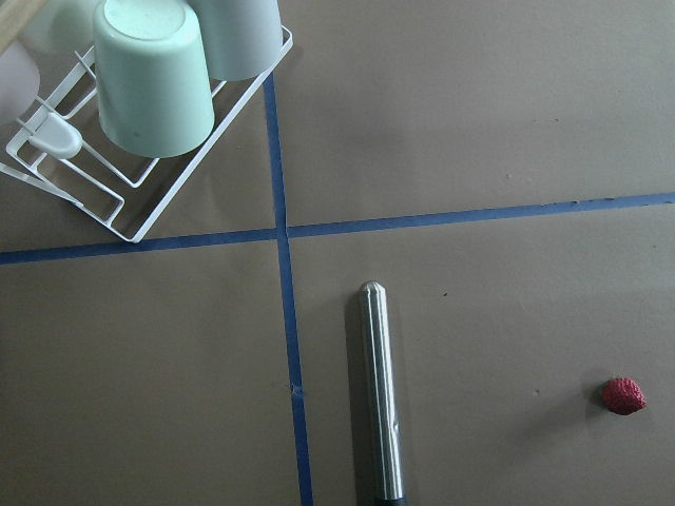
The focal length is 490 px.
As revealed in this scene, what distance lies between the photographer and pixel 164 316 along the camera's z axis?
408 mm

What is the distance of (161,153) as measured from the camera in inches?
12.76

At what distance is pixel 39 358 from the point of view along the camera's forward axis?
397 millimetres

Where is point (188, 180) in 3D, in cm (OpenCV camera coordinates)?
(-12.8, -6.4, 42.0)

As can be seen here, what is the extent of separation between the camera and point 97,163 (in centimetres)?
41.4

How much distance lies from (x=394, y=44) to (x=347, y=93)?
2.50 inches

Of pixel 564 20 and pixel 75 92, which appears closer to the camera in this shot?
pixel 75 92

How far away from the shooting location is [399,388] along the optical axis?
16.34 inches

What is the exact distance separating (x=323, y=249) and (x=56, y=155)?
0.217 metres

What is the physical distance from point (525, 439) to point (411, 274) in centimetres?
17.0

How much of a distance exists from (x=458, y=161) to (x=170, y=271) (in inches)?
10.52

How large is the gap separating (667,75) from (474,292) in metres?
0.280

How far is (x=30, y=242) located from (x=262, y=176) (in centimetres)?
19.9

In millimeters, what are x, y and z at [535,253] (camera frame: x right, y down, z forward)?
(174, -2, 434)

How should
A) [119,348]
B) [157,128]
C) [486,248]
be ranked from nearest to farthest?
[157,128] < [119,348] < [486,248]

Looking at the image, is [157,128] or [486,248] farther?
[486,248]

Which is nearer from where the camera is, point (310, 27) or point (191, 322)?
point (191, 322)

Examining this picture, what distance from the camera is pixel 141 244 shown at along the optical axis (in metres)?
0.412

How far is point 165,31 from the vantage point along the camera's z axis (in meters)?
0.275

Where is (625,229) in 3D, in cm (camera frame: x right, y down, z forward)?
(26.0, -2.4, 44.2)

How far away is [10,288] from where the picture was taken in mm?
401

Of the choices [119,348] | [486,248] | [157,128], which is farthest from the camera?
[486,248]

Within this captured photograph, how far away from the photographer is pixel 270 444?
0.404 metres
